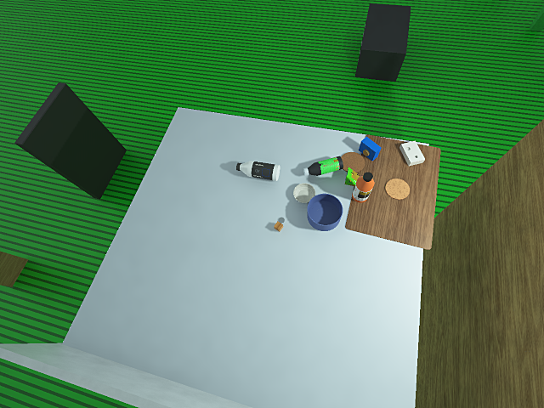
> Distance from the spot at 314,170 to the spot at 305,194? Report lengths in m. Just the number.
0.096
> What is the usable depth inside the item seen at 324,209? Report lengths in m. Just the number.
0.054
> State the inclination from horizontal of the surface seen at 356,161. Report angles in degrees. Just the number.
0
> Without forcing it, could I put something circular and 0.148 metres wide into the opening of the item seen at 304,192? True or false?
false
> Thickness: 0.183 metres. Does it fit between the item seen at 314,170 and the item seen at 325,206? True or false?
false
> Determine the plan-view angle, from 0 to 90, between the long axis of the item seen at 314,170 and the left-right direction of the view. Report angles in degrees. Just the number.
15
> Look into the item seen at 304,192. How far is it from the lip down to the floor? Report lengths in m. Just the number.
0.020
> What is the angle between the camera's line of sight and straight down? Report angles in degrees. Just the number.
25
